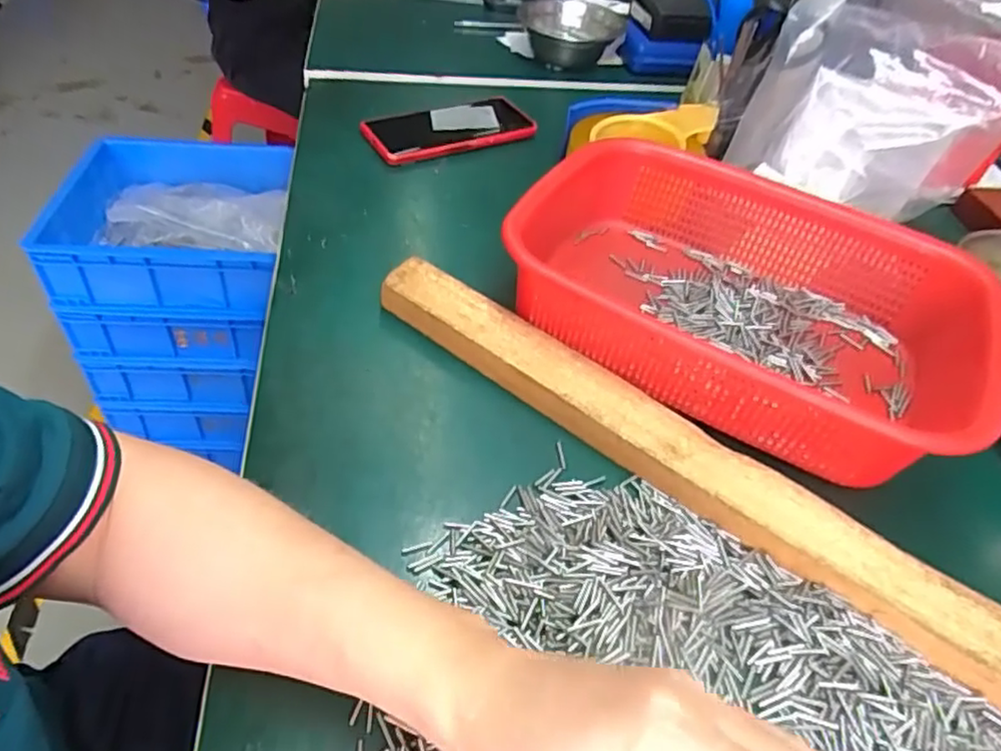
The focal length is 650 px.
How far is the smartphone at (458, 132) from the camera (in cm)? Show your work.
Opposite edges: (370, 146), (527, 115)
Physical size across the line of sight ~ 16.0 cm
Apparent size = sqrt((527 - 370)**2 + (146 - 115)**2) = 160 px
Depth = focal length * physical size / apparent size = 650 * 16.0 / 160 = 65.0 cm
